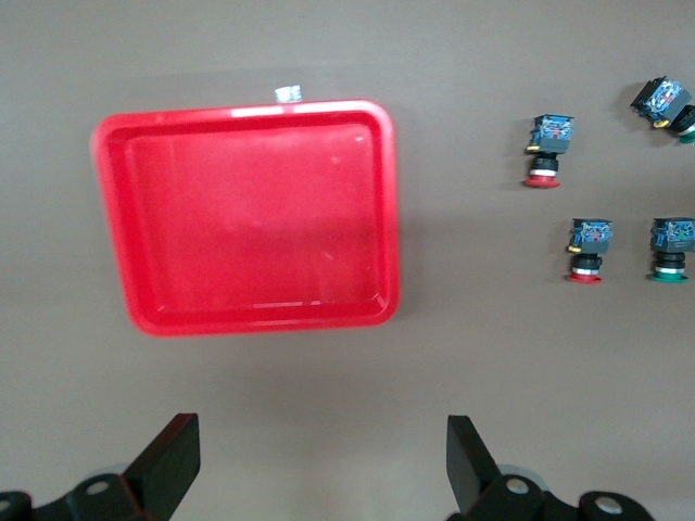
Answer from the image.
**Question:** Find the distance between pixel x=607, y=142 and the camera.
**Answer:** About 49.6 centimeters

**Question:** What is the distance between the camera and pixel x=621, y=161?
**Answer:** About 50.2 centimeters

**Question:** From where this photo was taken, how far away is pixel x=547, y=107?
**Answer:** About 48.4 centimeters

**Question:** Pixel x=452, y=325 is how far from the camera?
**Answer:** About 55.4 centimeters

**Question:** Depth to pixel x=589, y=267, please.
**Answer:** About 51.4 centimeters

